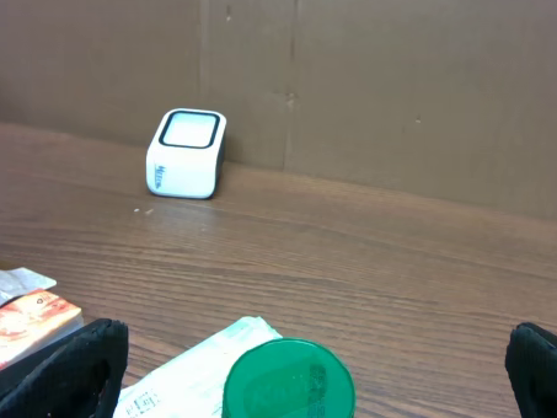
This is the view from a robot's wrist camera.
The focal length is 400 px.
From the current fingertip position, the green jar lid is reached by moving 16 millimetres left, 98 millimetres down and 72 millimetres forward.
